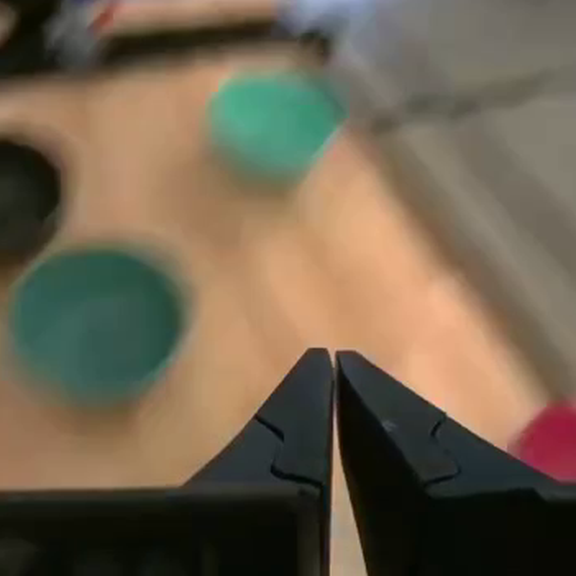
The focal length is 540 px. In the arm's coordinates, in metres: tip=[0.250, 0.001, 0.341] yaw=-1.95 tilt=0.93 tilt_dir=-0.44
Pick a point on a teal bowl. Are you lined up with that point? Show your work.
Teal bowl: pixel (97, 301)
Spot straight below the gripper: (266, 554)
Error right in the picture ~ -0.164 m
Error up in the picture ~ 0.207 m
Picture right, in the arm's axes = (cos(yaw), sin(yaw)) = (cos(-1.95), sin(-1.95)) = (-0.370, -0.929)
Picture up, in the arm's axes = (-sin(yaw), cos(yaw)) = (0.929, -0.370)
Move = error right * picture right + error up * picture up = -0.164 * (-0.370, -0.929) + 0.207 * (0.929, -0.370) = (0.253, 0.076) m
New position = tip + move = (0.250, 0.001) + (0.253, 0.076) = (0.503, 0.077) m
Distance to move = sqrt(0.253**2 + 0.076**2) = 0.264 m
Lined up (within 0.02 m)? 0.264 >= 0.02, so no
